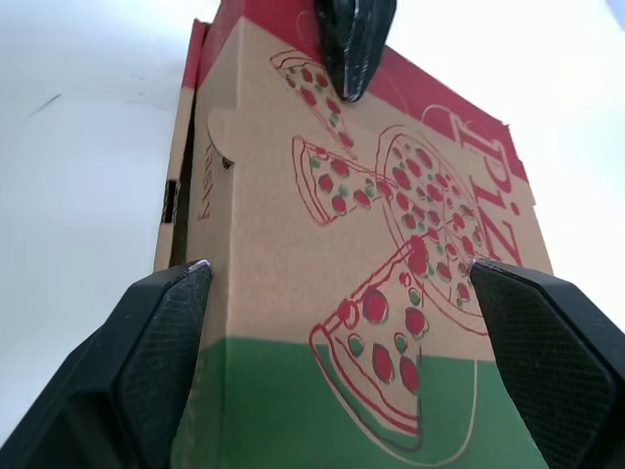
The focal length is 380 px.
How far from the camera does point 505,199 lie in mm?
226

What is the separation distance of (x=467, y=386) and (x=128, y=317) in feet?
0.390

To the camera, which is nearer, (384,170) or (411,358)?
(411,358)

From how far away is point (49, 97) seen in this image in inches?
6.19

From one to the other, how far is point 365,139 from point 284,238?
0.071m

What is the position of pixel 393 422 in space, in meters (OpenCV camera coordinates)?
(0.023, 0.054, 0.110)

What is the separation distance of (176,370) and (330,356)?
43 millimetres

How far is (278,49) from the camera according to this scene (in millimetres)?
147

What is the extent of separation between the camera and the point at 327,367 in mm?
104

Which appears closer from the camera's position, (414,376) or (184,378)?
(184,378)

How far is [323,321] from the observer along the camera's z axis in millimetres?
109

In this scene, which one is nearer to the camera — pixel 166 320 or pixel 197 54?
pixel 166 320

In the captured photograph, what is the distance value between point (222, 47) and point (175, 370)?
0.397 ft

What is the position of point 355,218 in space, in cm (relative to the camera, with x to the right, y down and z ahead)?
(1.5, -0.6, 13.6)

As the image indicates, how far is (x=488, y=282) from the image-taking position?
0.309ft

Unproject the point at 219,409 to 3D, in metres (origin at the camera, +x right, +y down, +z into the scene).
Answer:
(-0.020, 0.037, 0.082)

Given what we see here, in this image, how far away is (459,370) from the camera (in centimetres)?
13.8

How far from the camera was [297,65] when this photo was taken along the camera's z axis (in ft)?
0.494

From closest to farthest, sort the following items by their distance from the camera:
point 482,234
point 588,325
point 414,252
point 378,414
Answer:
1. point 588,325
2. point 378,414
3. point 414,252
4. point 482,234

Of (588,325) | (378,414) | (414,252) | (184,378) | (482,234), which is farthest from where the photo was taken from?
(482,234)

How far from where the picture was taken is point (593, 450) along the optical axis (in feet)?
0.198

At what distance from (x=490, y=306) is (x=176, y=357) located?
74mm

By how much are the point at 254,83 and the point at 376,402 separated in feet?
0.358
